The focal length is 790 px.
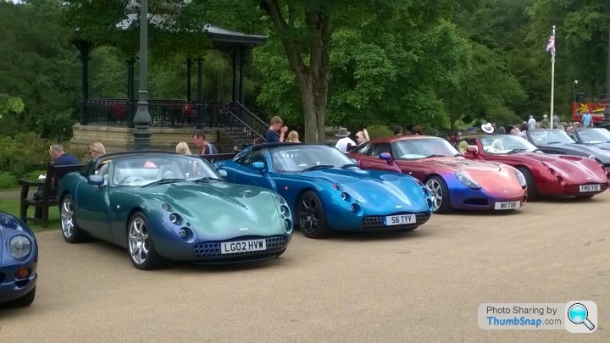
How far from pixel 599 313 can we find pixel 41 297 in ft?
16.9

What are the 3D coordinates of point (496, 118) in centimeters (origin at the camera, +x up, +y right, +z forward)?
(386, 1388, 5694)

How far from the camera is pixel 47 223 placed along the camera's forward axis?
1279 cm

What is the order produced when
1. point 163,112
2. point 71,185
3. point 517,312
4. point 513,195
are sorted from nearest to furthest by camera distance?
1. point 517,312
2. point 71,185
3. point 513,195
4. point 163,112

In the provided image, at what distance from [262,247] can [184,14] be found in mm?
12300

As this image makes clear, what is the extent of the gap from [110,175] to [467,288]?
4.93 meters

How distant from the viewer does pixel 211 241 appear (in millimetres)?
8469

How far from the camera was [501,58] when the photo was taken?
60.2 meters

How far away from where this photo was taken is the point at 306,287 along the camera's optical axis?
25.6 ft

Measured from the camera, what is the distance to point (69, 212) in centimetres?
1122

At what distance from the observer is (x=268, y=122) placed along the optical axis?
4472 cm

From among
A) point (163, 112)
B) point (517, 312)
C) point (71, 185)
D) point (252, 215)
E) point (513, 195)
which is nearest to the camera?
point (517, 312)

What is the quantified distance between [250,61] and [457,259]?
129 ft

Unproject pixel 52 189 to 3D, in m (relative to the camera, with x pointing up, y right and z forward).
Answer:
(-0.29, -4.04, 12.62)

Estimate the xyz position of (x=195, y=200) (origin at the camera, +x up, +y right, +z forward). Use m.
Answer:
(-0.33, -1.25, 8.95)

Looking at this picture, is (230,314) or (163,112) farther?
(163,112)

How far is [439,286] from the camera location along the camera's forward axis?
7.70 m

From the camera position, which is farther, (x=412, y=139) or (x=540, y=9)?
(x=540, y=9)

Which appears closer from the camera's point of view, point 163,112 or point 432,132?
point 163,112

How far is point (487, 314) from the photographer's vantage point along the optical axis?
650cm

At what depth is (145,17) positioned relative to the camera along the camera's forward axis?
620 inches

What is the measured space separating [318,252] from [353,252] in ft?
1.48

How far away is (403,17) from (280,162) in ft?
39.6
